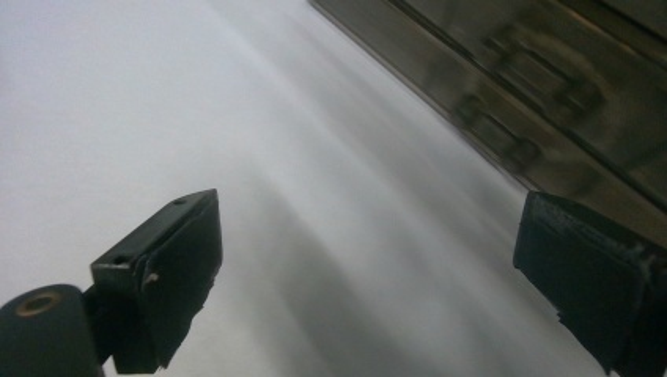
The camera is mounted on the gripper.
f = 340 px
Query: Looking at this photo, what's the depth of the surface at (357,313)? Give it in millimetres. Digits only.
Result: 125
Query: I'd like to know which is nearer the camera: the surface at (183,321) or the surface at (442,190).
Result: surface at (183,321)
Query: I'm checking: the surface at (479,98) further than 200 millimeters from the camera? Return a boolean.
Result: False
